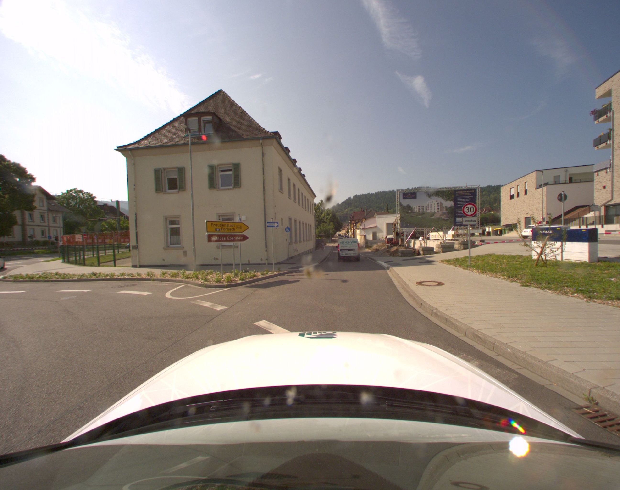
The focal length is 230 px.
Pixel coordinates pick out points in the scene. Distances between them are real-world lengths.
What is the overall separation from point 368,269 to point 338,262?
5795mm

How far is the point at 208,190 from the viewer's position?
16266 mm

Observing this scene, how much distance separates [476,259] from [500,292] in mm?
6960

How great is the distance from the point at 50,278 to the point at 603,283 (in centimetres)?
2196

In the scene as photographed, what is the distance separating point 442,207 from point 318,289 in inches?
657

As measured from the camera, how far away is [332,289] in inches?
289

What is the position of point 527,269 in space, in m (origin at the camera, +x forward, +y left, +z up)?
(7.75, -7.13, -0.85)

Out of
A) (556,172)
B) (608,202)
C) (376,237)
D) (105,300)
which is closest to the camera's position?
(105,300)

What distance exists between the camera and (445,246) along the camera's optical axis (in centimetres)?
1910

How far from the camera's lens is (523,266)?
8.17m

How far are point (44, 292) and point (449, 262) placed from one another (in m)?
17.0

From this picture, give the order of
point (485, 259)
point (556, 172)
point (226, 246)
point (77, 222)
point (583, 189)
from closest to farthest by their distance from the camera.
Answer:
1. point (485, 259)
2. point (226, 246)
3. point (583, 189)
4. point (556, 172)
5. point (77, 222)

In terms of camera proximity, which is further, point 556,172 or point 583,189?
point 556,172

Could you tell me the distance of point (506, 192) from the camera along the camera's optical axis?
172 feet

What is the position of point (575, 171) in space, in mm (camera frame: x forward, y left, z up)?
(38727, -43621, 11810)

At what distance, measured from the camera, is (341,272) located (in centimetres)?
1108

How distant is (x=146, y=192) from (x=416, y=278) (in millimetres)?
19069

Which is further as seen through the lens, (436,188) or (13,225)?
(13,225)

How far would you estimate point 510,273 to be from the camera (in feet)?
23.7

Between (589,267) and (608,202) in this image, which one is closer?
(589,267)

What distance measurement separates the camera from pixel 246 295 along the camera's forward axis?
700cm

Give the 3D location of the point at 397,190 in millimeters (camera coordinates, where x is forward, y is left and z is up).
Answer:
(20024, -7170, 4496)

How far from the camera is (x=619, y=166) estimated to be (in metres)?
25.2
